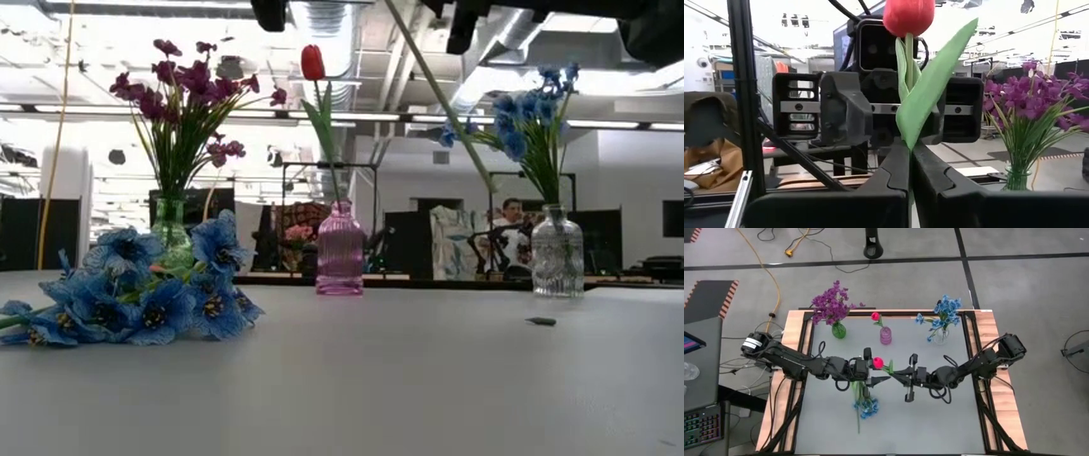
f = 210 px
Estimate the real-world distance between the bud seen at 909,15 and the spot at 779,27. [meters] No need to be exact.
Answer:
4.9
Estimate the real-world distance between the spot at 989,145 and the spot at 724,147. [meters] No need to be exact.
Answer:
3.9
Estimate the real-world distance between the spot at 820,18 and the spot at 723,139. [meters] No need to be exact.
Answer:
3.7
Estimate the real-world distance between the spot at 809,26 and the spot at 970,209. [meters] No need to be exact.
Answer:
4.8
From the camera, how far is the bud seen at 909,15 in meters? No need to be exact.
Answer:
0.1
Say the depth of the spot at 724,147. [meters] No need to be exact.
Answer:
1.2
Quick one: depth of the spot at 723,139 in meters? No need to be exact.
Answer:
1.2
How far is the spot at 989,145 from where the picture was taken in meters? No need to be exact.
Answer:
3.8
